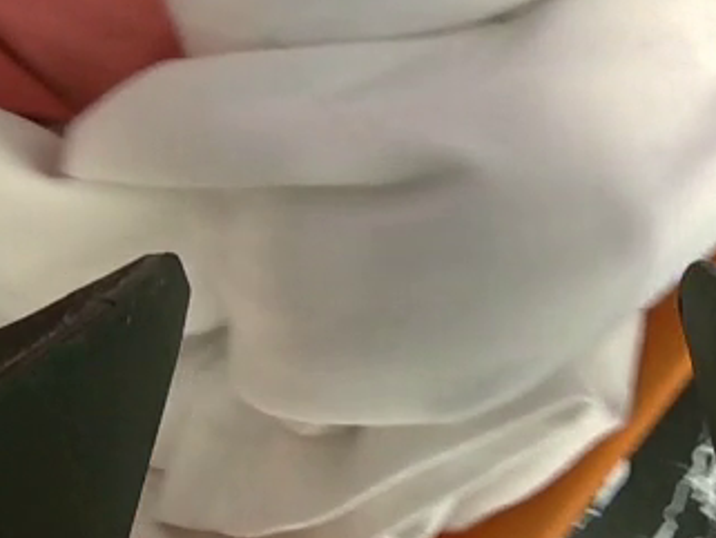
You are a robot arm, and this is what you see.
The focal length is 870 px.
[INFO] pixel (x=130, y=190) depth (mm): 217
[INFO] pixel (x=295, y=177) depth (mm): 196
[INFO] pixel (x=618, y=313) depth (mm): 197
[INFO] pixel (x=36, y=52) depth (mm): 225
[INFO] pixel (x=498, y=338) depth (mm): 198
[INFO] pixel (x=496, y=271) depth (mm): 196
